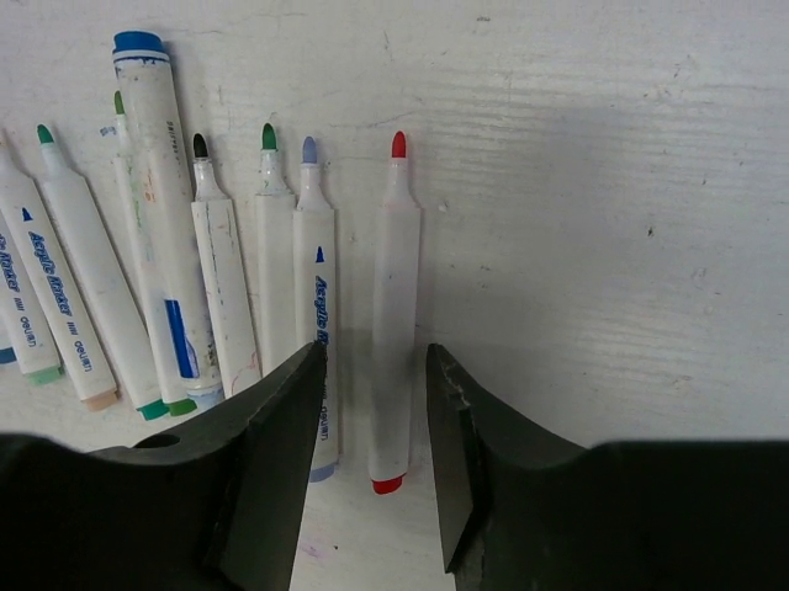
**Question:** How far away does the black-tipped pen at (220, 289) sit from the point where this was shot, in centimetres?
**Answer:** Depth: 16 cm.

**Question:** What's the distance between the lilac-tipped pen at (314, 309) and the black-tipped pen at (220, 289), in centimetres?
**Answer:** ~3 cm

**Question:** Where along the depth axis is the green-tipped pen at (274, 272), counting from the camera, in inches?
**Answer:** The green-tipped pen at (274, 272) sits about 6 in away.

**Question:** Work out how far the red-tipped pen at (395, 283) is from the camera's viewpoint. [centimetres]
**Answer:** Depth: 14 cm.

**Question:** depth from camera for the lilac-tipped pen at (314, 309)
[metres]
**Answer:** Roughly 0.15 m from the viewpoint.

